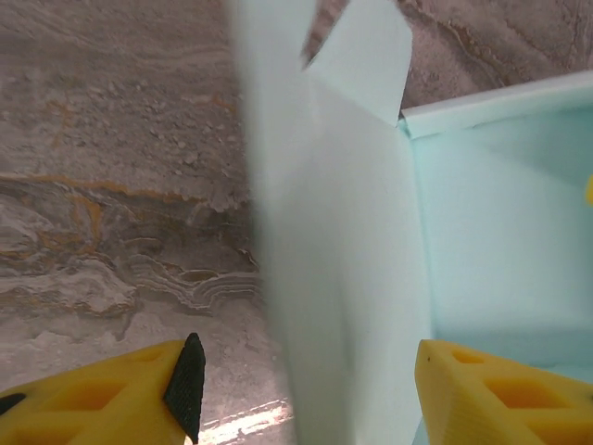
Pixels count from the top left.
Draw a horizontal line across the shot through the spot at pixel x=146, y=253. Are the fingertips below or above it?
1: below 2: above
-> 1: below
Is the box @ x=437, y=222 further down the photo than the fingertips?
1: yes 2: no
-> 2: no
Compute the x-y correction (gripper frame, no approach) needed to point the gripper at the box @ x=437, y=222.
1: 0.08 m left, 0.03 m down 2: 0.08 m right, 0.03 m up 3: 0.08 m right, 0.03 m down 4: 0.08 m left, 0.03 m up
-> 3: 0.08 m right, 0.03 m down
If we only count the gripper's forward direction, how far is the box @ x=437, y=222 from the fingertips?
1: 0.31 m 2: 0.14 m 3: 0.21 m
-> 2: 0.14 m
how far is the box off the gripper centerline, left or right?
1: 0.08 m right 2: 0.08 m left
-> 1: 0.08 m right
